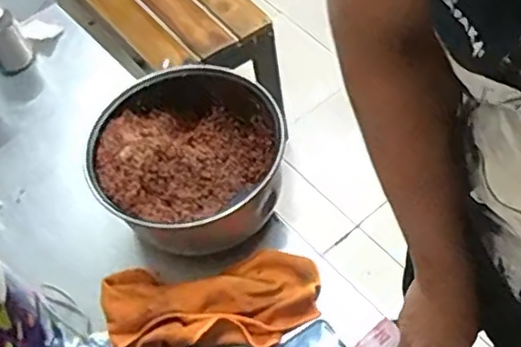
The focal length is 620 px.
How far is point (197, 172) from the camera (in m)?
0.715
